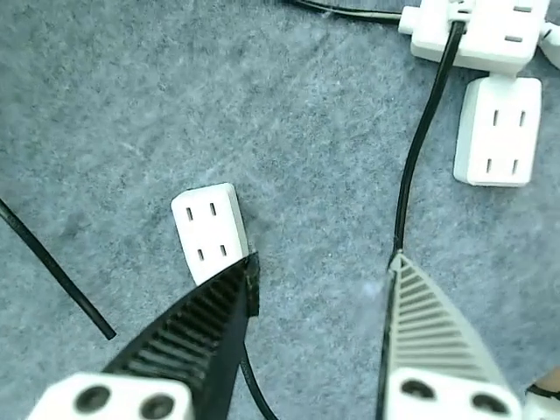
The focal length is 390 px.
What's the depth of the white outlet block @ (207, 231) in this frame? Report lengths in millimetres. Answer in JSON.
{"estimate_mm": 196}
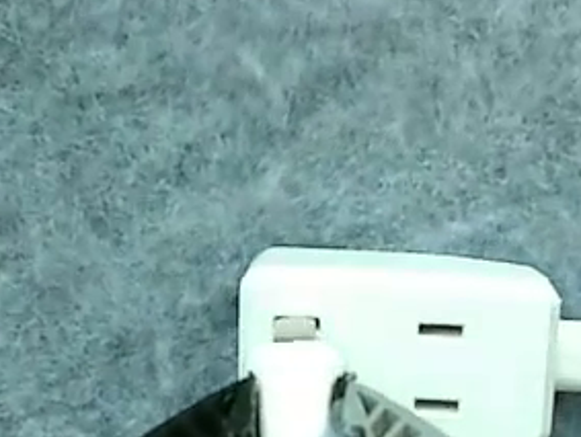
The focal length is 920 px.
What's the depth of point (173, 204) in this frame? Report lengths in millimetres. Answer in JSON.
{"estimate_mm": 124}
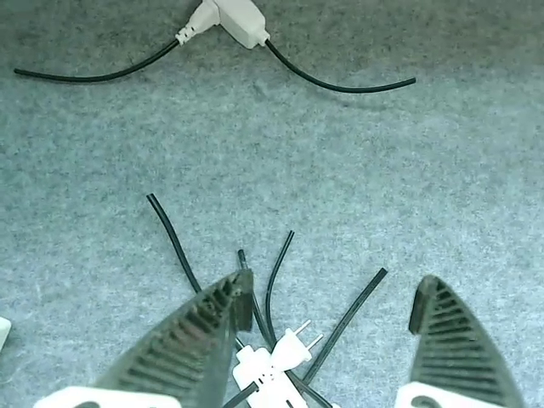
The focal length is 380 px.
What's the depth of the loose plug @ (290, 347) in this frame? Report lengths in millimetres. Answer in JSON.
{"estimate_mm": 259}
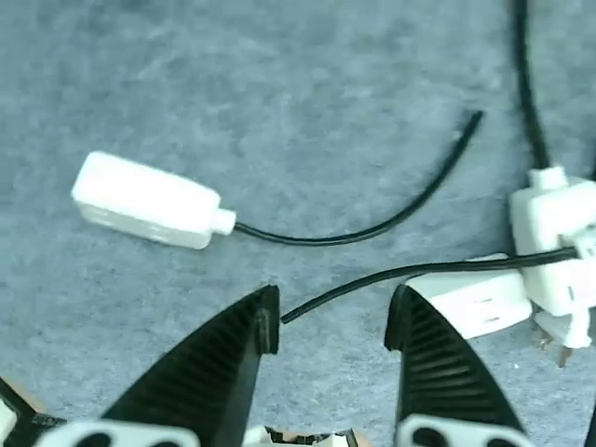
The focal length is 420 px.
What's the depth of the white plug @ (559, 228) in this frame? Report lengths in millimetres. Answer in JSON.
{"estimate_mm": 161}
